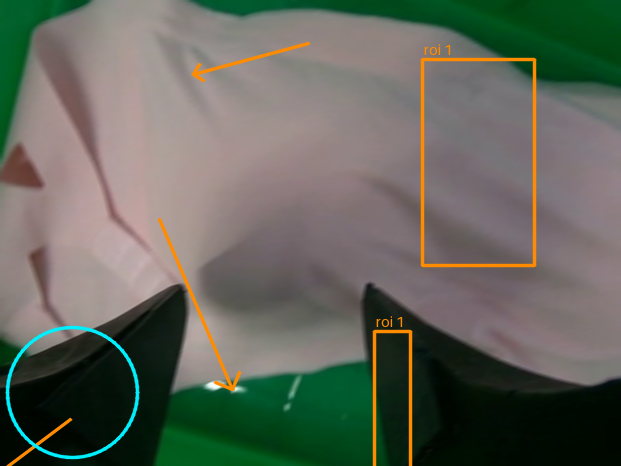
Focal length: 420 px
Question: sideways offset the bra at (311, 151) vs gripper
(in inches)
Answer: Roughly 0.6 inches right.

